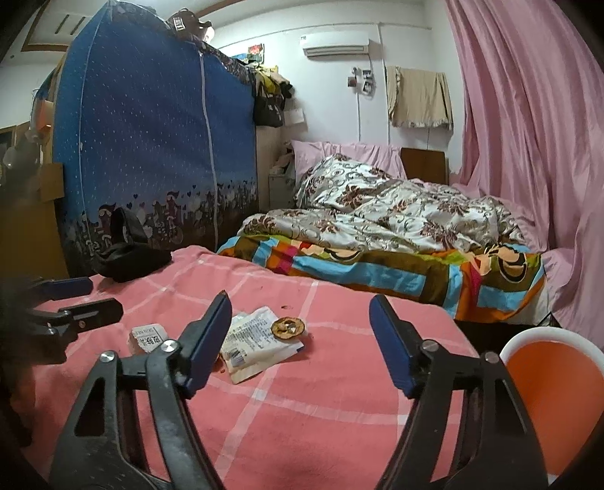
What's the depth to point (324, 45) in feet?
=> 6 ft
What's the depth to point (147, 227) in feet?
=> 3 ft
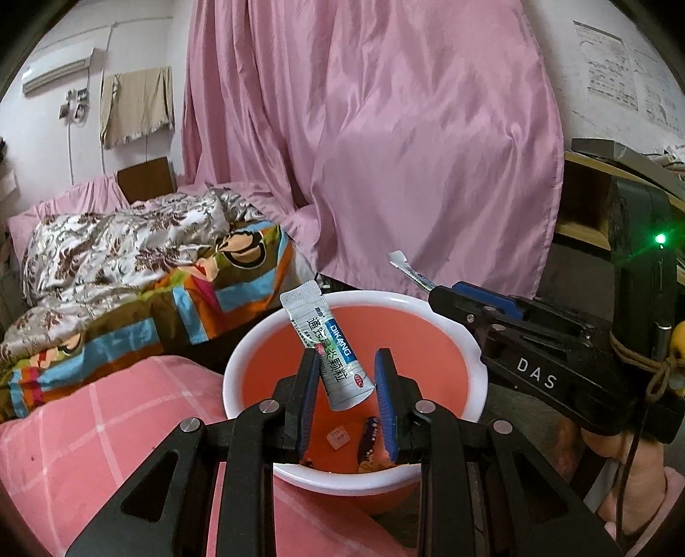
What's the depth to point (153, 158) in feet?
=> 6 ft
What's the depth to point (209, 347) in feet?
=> 2 ft
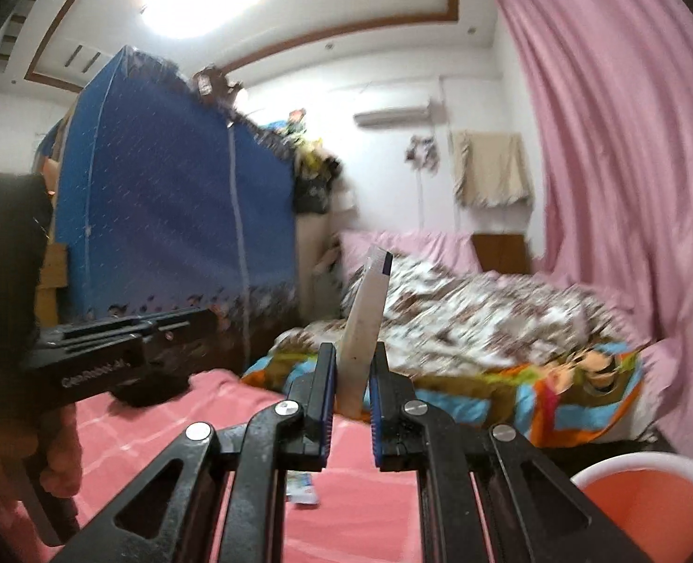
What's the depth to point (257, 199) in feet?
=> 5 ft
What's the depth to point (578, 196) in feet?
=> 4 ft
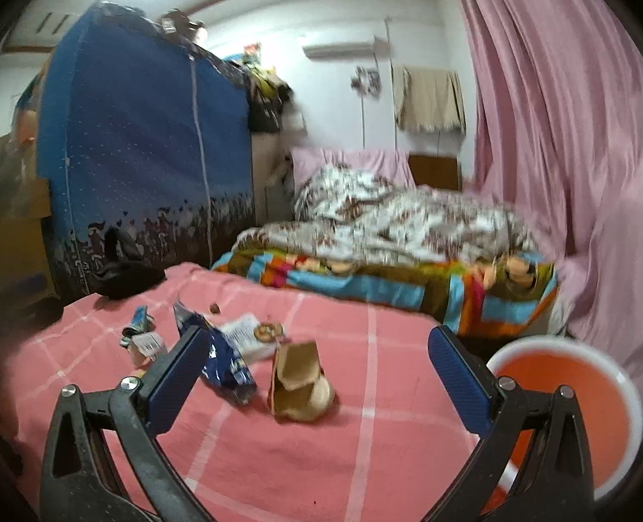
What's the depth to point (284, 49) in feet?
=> 7 ft
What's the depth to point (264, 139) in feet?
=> 7 ft
